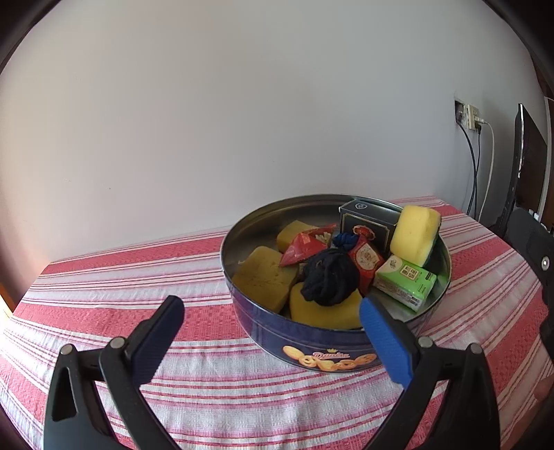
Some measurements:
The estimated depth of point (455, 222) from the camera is 35 cm.
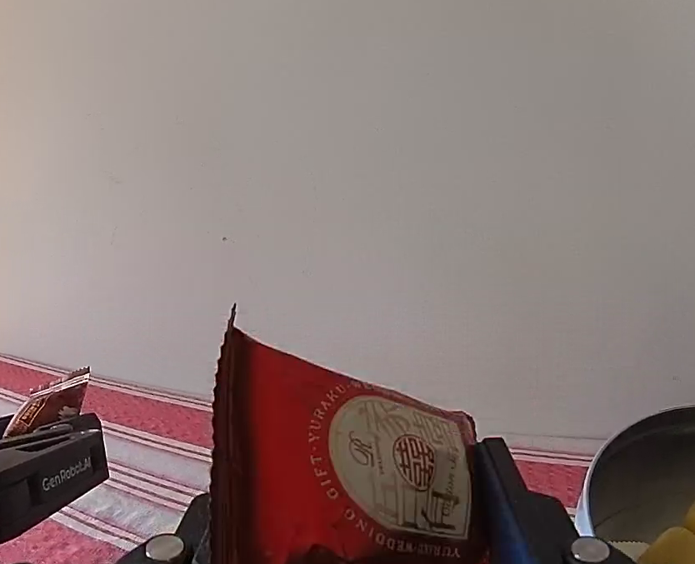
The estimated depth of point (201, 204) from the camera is 44 cm.
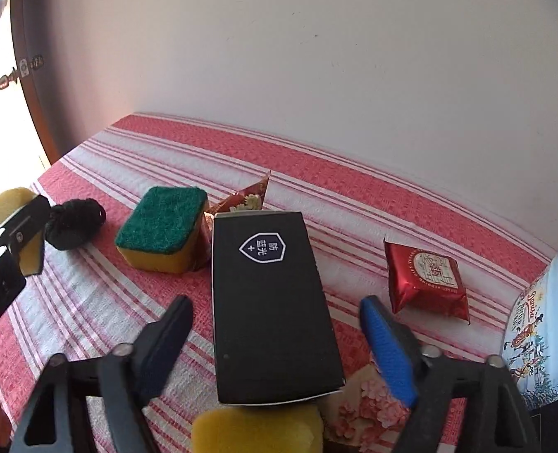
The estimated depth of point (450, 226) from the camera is 19 cm.
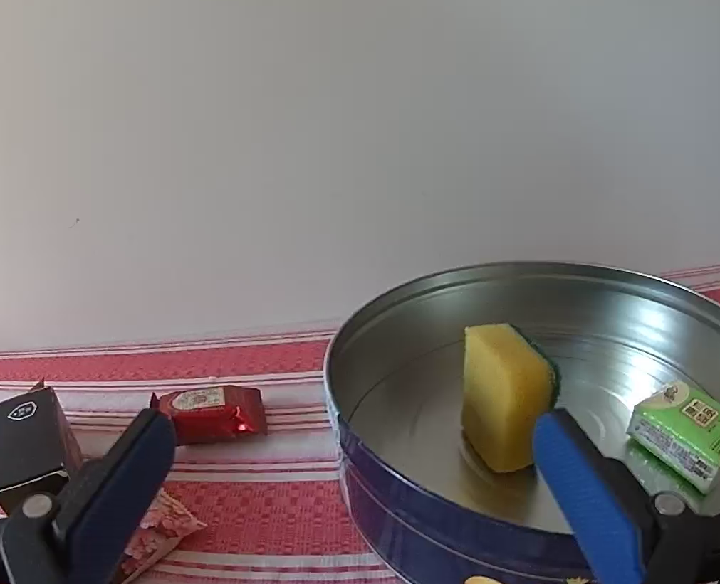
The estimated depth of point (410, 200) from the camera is 37 cm.
